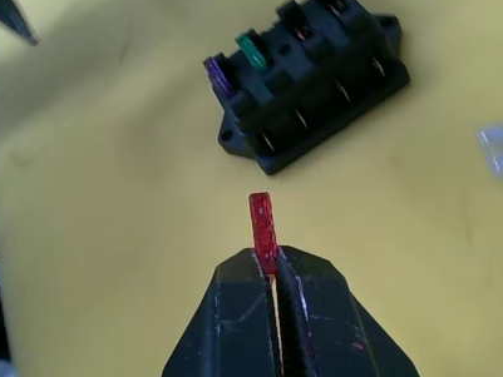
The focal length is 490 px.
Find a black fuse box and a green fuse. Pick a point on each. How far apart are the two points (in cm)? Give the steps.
Black fuse box: at (301, 79), depth ≈ 17.7 cm
Green fuse: at (256, 58), depth ≈ 18.2 cm
Gap across the image ≈ 1.8 cm
Depth gap = 18.2 − 17.7 = 0.5 cm
Total distance = √(gap across the image² + depth gap²) = √(1.8² + 0.5²) = 1.9 cm
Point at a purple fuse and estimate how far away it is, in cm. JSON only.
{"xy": [217, 77], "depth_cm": 19.0}
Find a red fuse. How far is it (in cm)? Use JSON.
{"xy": [267, 251], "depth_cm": 9.8}
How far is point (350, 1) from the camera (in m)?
0.174
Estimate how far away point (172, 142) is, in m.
0.230
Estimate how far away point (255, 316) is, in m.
0.069
